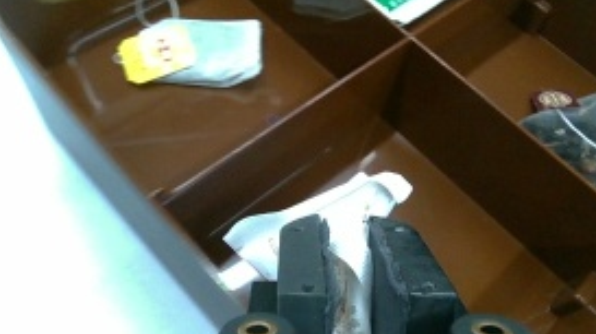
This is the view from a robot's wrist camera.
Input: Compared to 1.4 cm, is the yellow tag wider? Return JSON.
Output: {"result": true}
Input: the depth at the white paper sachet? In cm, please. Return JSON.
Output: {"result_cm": 11.7}
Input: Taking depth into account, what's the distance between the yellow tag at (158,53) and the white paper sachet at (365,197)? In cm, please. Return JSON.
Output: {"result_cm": 15.7}
